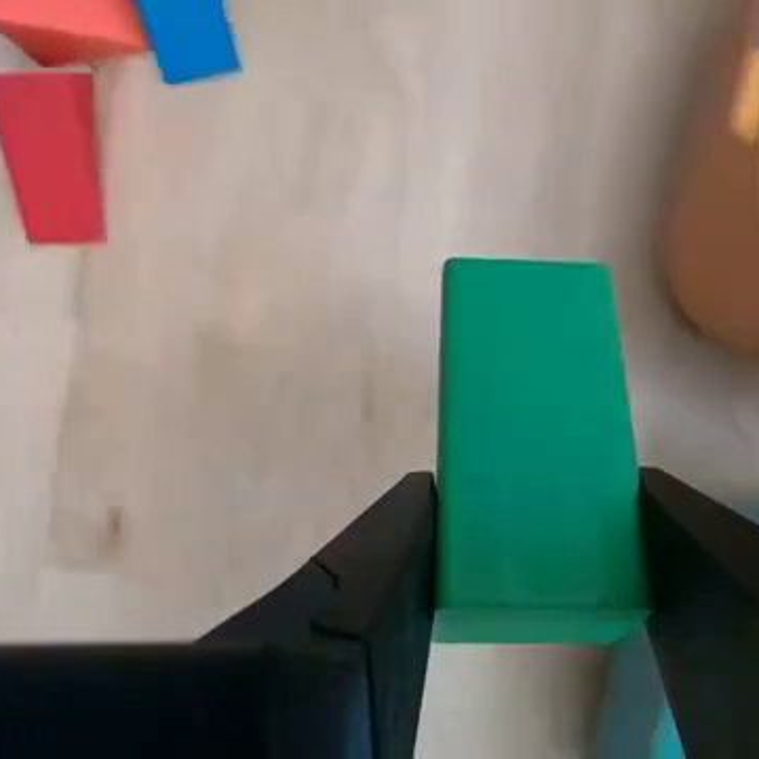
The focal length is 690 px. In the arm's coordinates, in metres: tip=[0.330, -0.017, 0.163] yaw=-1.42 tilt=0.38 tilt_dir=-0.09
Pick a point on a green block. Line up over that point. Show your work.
Green block: at (530, 439)
Spot straight below the gripper: (534, 499)
Gap right in the picture ≈ -0.002 m
Gap up in the picture ≈ 0.009 m
Picture right, in the arm's axes = (cos(yaw), sin(yaw)) = (cos(-1.42), sin(-1.42)) = (0.150, -0.989)
Picture up, in the arm's axes = (-sin(yaw), cos(yaw)) = (0.989, 0.150)
Move = gap right * picture right + gap up * picture up = -0.002 * (0.150, -0.989) + 0.009 * (0.989, 0.150) = (0.009, 0.003) m
Target = tip + move = (0.330, -0.017) + (0.009, 0.003) = (0.339, -0.014) m
Distance to move = sqrt(0.009^2 + 0.003^2) = 0.009 m
Lined up to begin with (within 0.02 m)? 0.009 < 0.02, so yes
